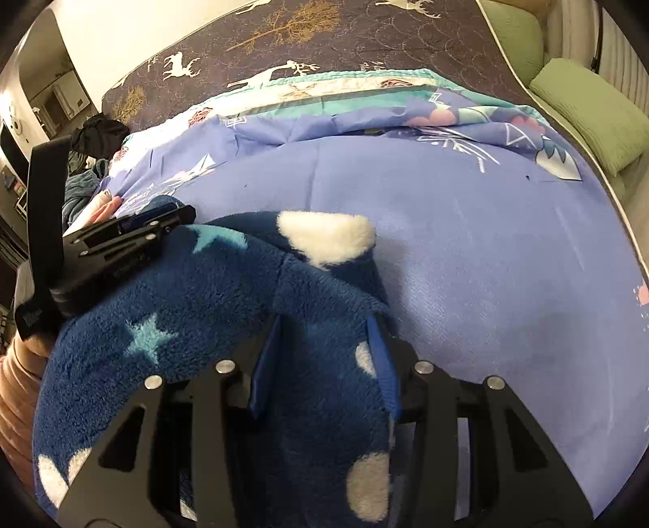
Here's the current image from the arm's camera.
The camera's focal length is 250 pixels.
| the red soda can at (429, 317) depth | can't see any red soda can |
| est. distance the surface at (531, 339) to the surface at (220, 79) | 1072 mm |
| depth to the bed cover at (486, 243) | 162 mm |
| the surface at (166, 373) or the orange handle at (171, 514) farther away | not visible |
